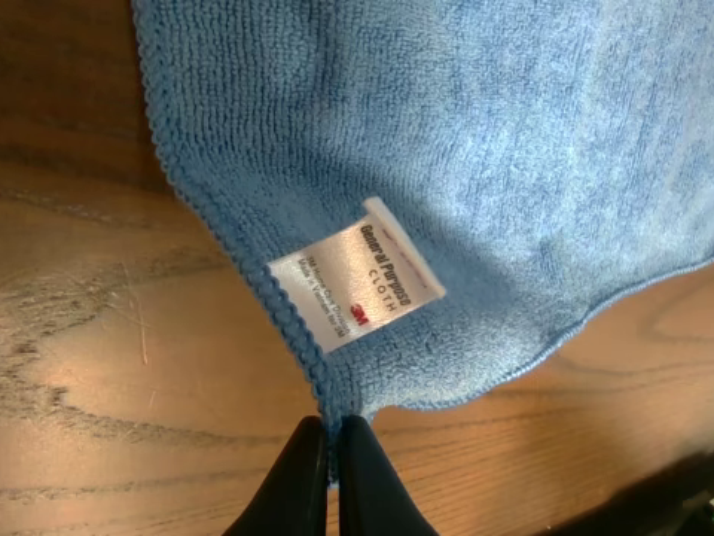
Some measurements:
Prompt: Quick one: depth of pixel (183, 496), in centimeters?
Response: 14.9 cm.

Prompt: Tell me the distance from the viewpoint to the white tag at (359, 288). In centimeters, please.
Response: 13.0 cm.

Prompt: How far is pixel (21, 469) from where the picture was taken, in centimeters?
Response: 11.7 cm.

Prompt: please estimate depth for pixel (348, 85)
In centimeters, please.
Response: 12.2 cm.

Prompt: Which one is closer to the lens, pixel (268, 48) or pixel (307, 408), in this image?
Response: Pixel (268, 48).

